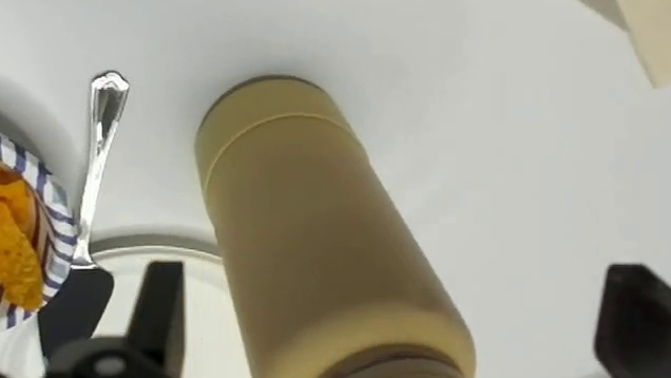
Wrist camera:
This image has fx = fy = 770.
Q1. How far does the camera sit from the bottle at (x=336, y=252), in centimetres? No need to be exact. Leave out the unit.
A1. 32

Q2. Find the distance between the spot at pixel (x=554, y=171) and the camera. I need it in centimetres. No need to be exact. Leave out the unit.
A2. 55

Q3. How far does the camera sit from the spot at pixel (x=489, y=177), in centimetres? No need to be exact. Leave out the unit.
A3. 53

